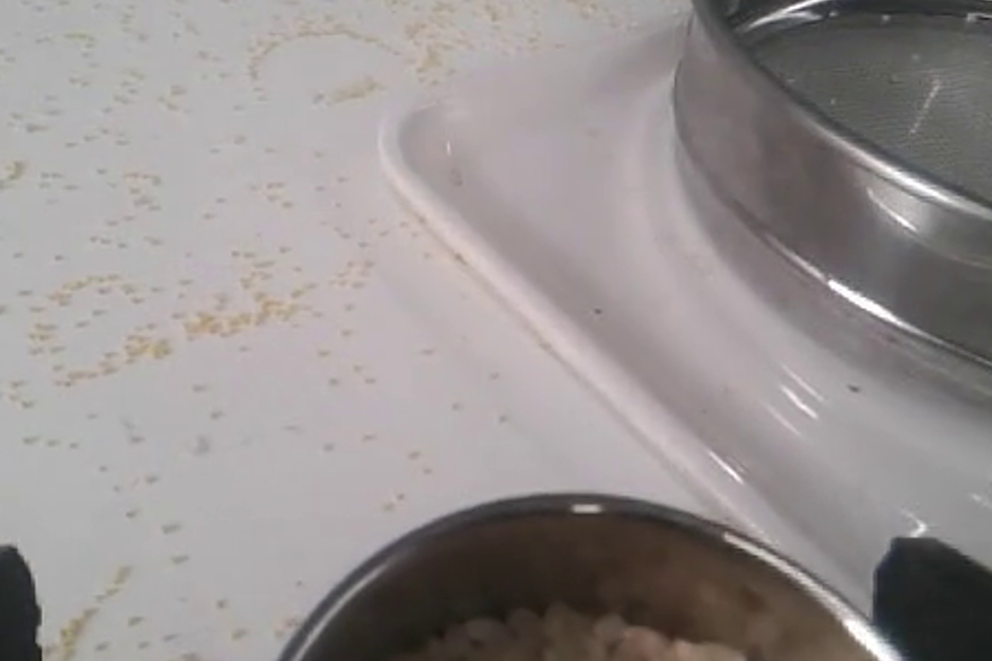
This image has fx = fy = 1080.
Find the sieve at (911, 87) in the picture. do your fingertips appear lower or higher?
Lower

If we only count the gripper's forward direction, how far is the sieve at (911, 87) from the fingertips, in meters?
About 0.224m

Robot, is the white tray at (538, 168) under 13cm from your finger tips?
No

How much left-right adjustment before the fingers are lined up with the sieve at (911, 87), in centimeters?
13.6cm to the right

